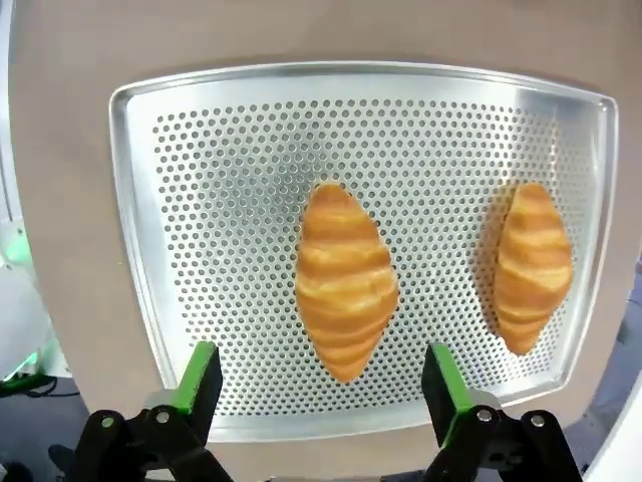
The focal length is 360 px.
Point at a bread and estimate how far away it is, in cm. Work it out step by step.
Pixel: (346, 278)
Opposite edges: (296, 296), (390, 264)
Span in the image = √((390 − 296)² + (296 − 264)²) = 99 px
Actual span ≈ 6.4 cm
Distance from the camera = focal length × actual span ÷ span in the image = 360 × 6.4 ÷ 99 = 23.3 cm
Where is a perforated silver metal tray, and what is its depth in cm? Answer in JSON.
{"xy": [222, 151], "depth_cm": 23.2}
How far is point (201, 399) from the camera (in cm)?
10.6
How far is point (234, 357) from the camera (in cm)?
28.4
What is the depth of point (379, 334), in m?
0.25
